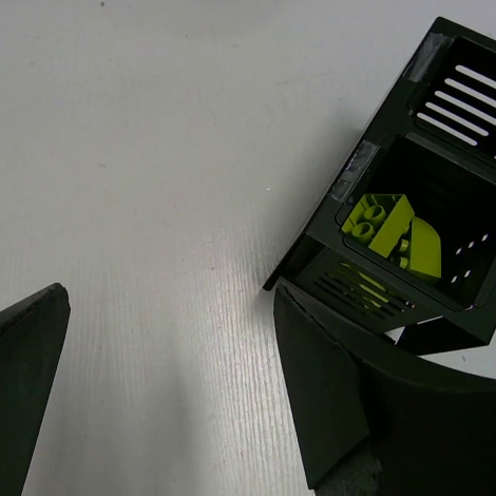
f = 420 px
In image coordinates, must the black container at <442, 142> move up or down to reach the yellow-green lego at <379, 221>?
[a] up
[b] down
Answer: b
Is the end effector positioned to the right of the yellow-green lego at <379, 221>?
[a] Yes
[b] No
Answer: b
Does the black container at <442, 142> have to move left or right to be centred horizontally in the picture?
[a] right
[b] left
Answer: b
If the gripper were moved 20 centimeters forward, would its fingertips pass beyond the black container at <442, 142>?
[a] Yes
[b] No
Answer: a
